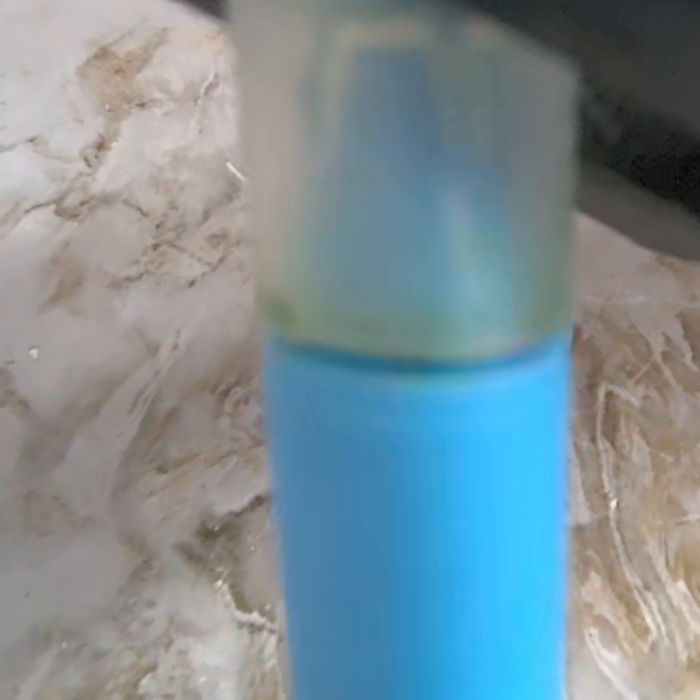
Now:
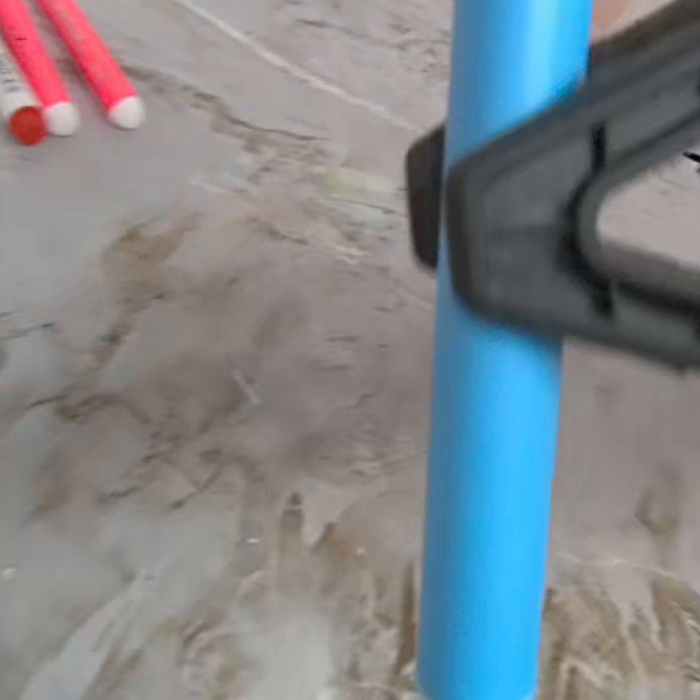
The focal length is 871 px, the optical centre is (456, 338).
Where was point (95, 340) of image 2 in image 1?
[83, 148]
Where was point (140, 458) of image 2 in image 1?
[147, 246]
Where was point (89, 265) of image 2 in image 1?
[65, 83]
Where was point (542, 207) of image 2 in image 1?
moved
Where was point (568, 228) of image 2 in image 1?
moved
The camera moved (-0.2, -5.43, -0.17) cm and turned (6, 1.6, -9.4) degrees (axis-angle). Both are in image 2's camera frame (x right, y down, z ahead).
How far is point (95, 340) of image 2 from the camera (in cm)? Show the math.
In image 1: (83, 148)
Lens distortion: small, but non-square pixels can throw off triangulation
Depth by eye ≈ 32.2 cm
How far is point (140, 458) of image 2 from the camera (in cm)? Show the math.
In image 1: (147, 246)
Lens distortion: small, but non-square pixels can throw off triangulation
Depth by eye ≈ 29.9 cm
